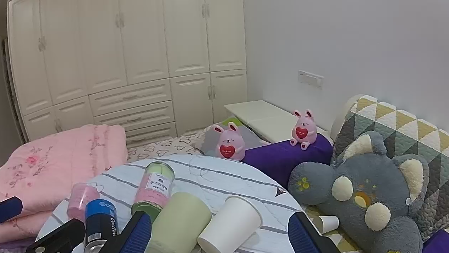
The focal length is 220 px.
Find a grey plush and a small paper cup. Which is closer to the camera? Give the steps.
Grey plush: pixel (367, 170), depth ≈ 64.0 cm
Small paper cup: pixel (239, 218), depth ≈ 31.3 cm
Depths: 31.3 < 64.0
Closer: small paper cup
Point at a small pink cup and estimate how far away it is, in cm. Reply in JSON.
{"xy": [83, 193], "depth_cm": 38.3}
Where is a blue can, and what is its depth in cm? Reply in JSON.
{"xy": [101, 221], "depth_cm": 31.0}
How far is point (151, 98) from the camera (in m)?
1.930
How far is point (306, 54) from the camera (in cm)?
126.2
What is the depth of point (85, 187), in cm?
39.6
